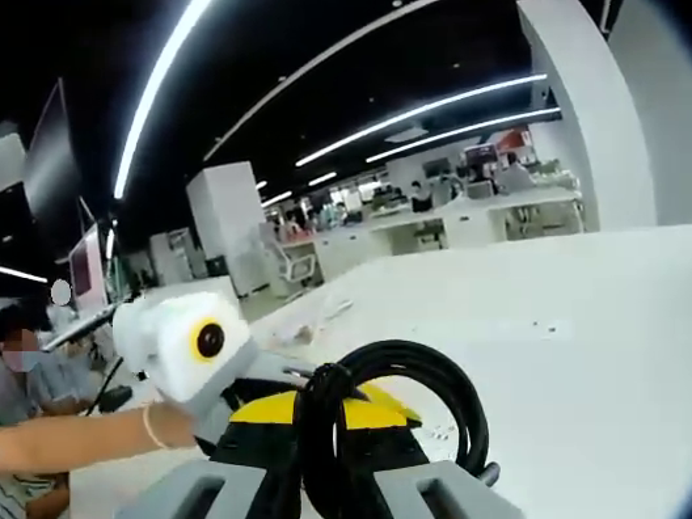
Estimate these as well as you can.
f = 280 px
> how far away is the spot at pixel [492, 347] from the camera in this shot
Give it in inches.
12.8 inches.
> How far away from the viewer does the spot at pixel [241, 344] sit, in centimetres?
18.5 centimetres.
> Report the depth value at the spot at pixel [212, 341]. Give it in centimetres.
16.7 centimetres.
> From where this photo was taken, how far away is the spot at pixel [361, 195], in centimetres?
506.3 centimetres.
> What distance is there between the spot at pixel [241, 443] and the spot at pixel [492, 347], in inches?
13.9 inches.
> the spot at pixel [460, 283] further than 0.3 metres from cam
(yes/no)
Yes.
